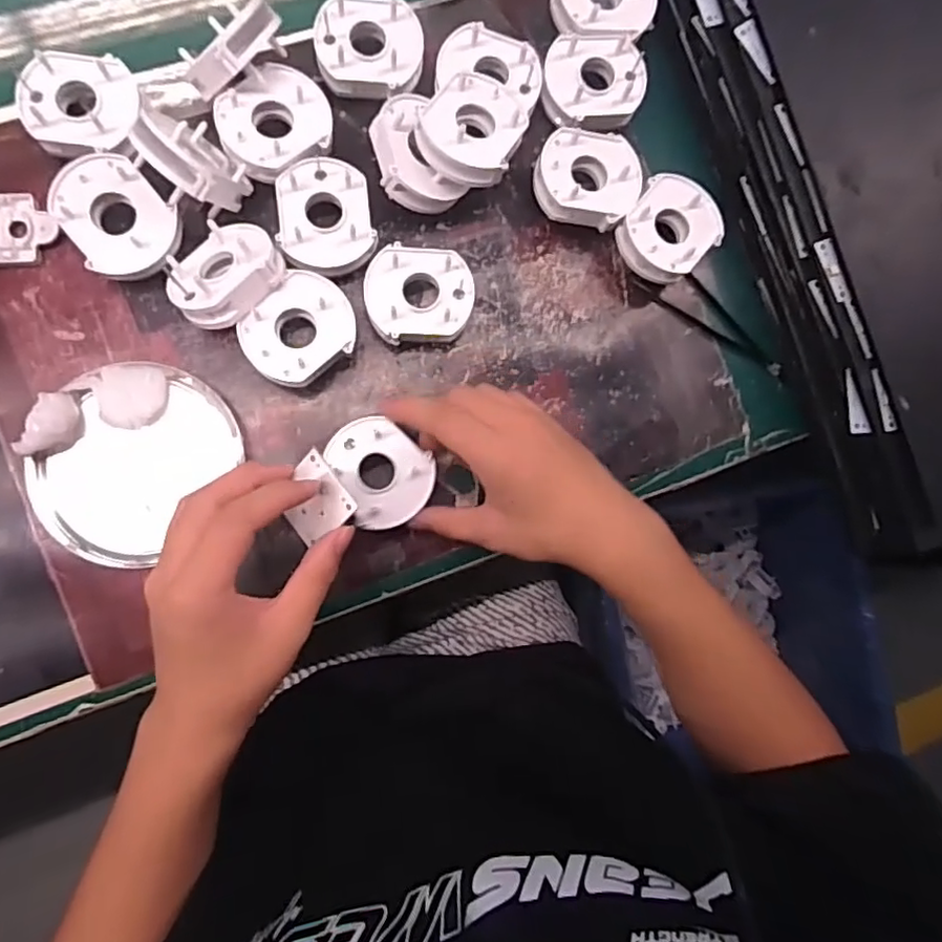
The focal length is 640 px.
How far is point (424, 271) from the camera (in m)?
0.408
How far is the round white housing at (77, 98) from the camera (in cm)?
40.8
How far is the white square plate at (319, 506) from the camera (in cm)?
35.4
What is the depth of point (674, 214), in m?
0.422
